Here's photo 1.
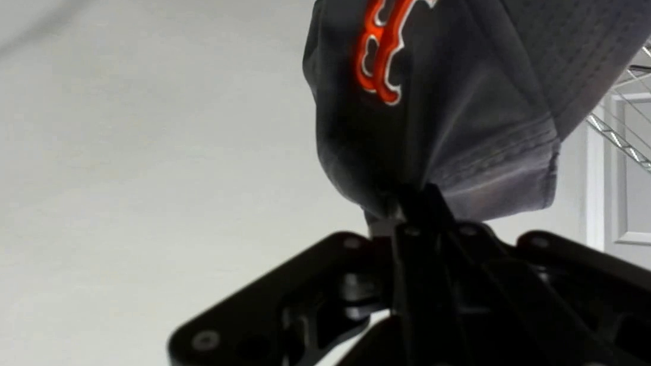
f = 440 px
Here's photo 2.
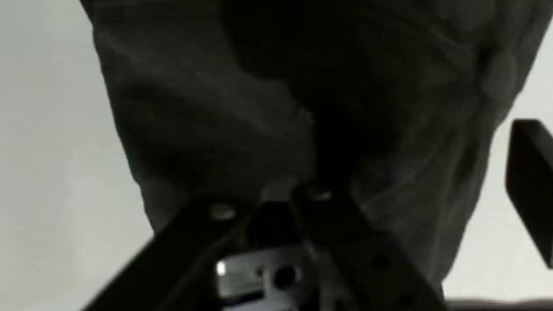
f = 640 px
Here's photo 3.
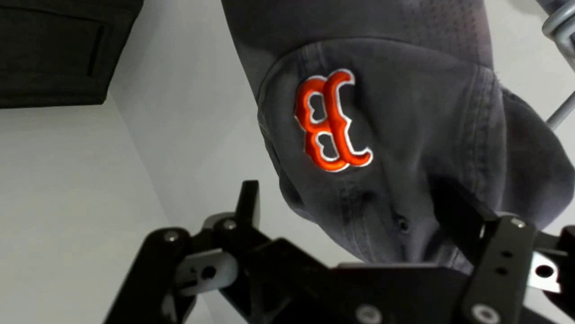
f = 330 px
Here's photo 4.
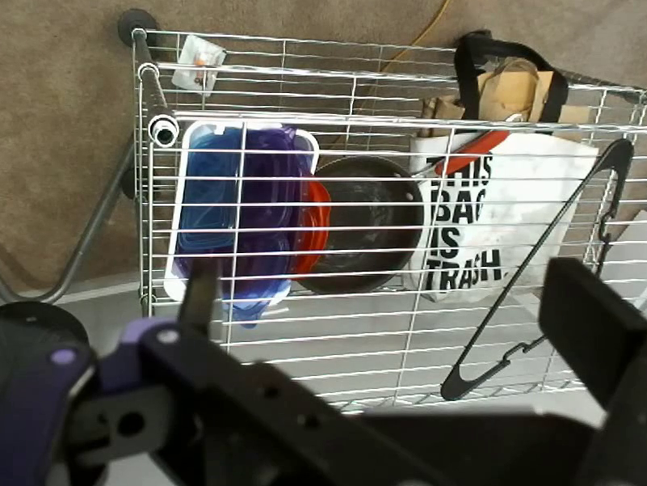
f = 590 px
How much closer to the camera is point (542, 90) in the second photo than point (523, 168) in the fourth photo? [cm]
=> 49.6 centimetres.
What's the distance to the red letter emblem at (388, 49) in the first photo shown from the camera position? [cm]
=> About 15.9 centimetres.
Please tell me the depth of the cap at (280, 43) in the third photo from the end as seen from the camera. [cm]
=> About 16.2 centimetres.
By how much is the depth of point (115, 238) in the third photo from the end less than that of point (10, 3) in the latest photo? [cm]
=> 62.5 centimetres.
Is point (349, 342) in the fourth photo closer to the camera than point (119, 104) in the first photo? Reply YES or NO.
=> NO.
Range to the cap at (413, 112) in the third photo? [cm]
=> About 15.5 centimetres.
